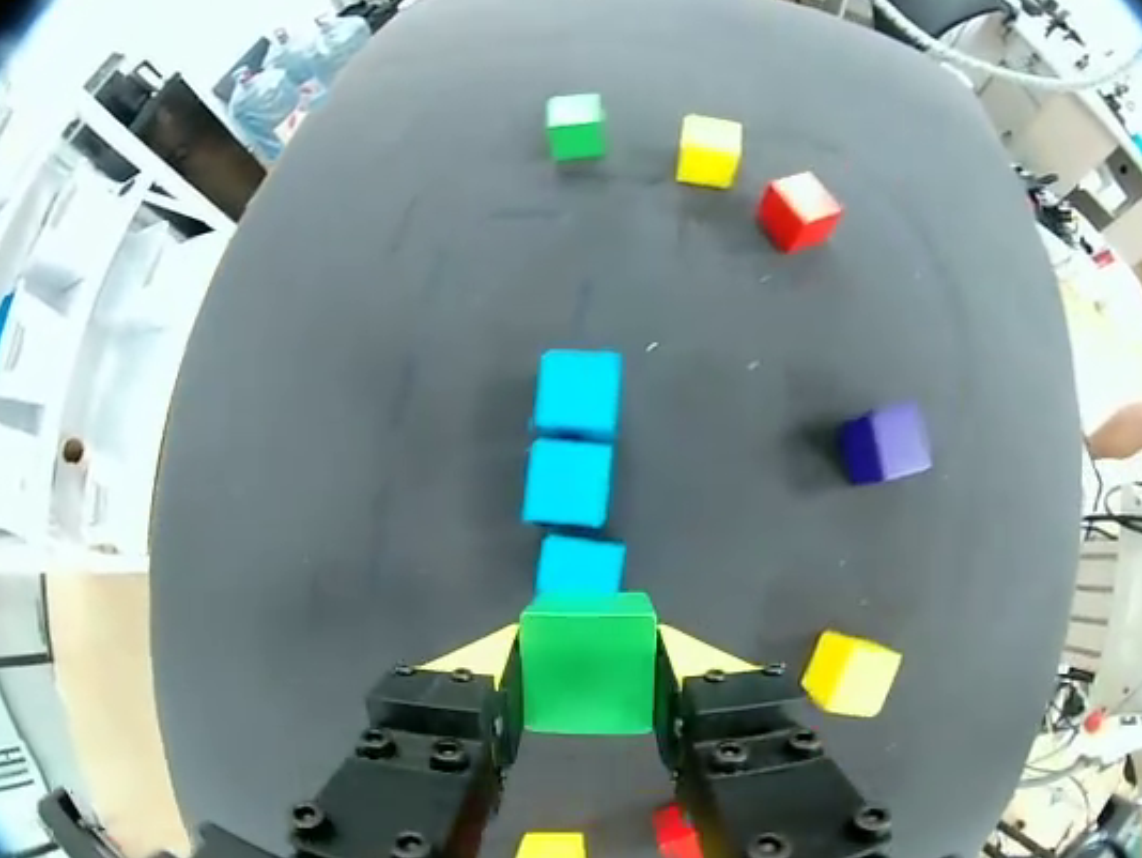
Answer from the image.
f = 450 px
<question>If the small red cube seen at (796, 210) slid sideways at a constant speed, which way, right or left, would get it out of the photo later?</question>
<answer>Left.</answer>
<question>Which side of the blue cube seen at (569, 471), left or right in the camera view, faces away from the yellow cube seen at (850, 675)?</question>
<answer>Left.</answer>
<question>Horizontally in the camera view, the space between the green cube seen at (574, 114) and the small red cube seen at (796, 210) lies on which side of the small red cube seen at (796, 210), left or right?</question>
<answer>Left.</answer>
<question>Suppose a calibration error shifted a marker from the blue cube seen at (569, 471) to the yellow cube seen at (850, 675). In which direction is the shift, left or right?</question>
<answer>Right.</answer>
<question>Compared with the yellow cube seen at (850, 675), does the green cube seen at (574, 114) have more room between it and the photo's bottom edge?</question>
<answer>Yes.</answer>
